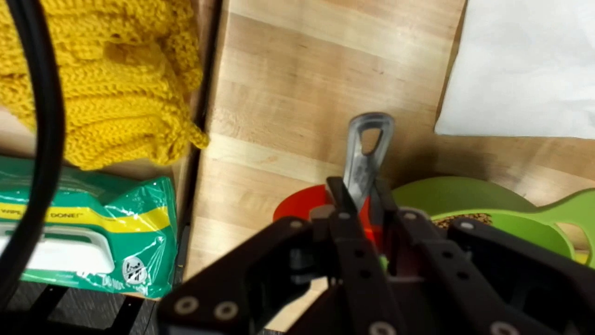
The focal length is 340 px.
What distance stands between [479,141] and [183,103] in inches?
9.96

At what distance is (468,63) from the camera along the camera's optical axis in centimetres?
26.4

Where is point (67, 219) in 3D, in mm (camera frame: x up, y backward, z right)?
(-48, -318, -214)

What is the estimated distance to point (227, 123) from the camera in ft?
1.002

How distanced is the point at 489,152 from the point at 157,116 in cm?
28.6

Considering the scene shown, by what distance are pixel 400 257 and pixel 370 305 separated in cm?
5.3

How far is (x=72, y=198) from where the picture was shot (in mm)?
303

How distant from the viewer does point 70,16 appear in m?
0.220

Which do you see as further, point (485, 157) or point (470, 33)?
point (485, 157)

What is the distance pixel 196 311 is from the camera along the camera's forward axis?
8.3 cm

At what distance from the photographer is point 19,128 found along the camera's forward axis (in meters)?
0.316

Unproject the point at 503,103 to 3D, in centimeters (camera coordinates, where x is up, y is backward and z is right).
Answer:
(5.3, -28.1, 16.9)

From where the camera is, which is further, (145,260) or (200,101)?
(145,260)

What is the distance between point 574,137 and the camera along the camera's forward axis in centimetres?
30.0

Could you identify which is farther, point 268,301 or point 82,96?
point 82,96

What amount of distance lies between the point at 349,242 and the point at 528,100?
25.8cm

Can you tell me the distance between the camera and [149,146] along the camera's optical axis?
263 millimetres
